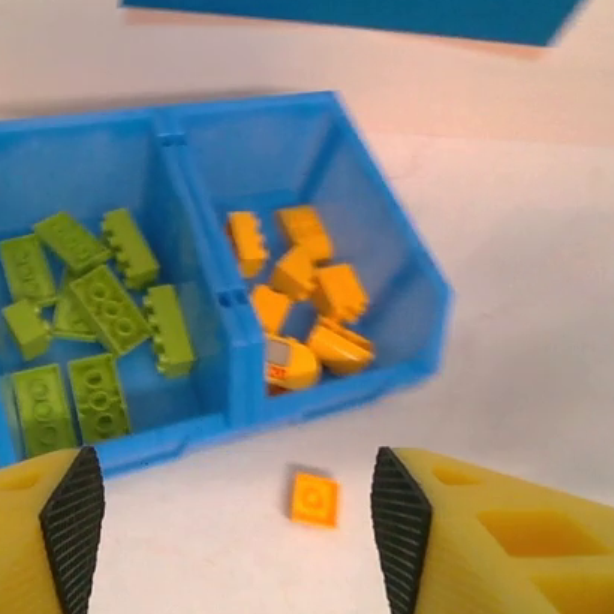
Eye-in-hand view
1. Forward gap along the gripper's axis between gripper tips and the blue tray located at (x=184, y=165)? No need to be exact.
338 mm
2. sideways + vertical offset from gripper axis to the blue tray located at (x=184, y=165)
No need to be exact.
Left: 34 mm; down: 51 mm
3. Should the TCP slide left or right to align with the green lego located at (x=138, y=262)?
Left
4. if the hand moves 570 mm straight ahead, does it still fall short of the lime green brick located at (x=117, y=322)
No
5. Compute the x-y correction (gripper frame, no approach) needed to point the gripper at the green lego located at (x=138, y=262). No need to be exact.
Left: 73 mm; down: 129 mm
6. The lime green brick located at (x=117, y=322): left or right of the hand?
Left
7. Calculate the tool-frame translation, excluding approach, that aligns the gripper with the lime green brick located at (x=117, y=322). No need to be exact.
Left: 84 mm; down: 157 mm
